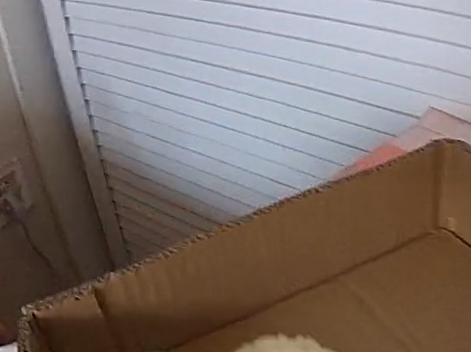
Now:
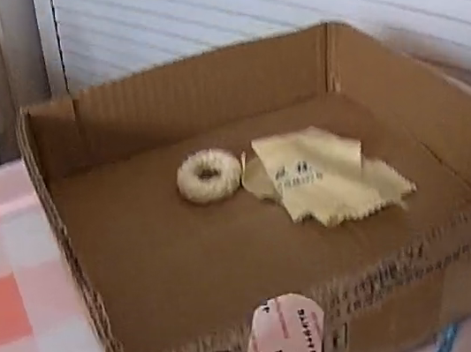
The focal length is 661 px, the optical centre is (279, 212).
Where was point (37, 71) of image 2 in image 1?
[67, 139]
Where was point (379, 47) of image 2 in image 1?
out of view
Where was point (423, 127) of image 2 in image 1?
out of view
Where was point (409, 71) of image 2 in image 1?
out of view
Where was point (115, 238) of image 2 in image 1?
out of view
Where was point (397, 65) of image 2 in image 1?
out of view
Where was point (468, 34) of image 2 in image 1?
out of view
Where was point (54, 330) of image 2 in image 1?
out of view
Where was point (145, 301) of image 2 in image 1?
out of view
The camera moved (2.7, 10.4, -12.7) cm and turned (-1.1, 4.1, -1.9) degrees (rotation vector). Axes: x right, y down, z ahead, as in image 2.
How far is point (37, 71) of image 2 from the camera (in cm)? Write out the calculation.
Same point in image 1: (67, 139)
Lens distortion: too large to triangulate
Estimated depth ≈ 105.4 cm
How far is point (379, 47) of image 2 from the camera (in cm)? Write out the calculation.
Same point in image 1: out of view, so can't triangulate
Estimated depth ≈ 45.6 cm
